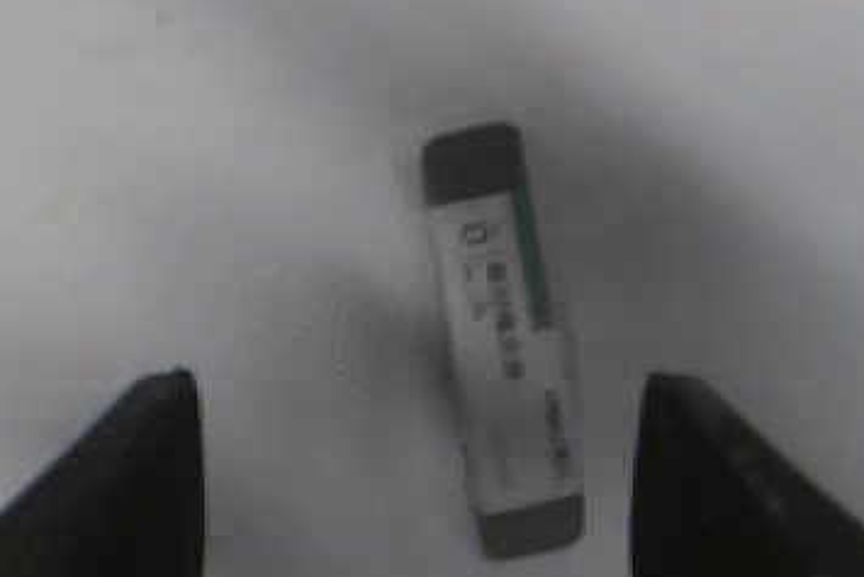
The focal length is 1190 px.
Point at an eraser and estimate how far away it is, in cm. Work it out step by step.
Position in the image: (505, 344)
Opposite edges: (473, 128), (539, 554)
Apparent size = √((539 − 473)² + (554 − 128)²) = 431 px
Real size ≈ 6.4 cm
Depth = focal length × real size ÷ apparent size = 1190 × 6.4 ÷ 431 = 17.7 cm
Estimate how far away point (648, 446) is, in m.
0.112
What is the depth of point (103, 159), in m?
0.182
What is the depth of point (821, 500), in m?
0.092
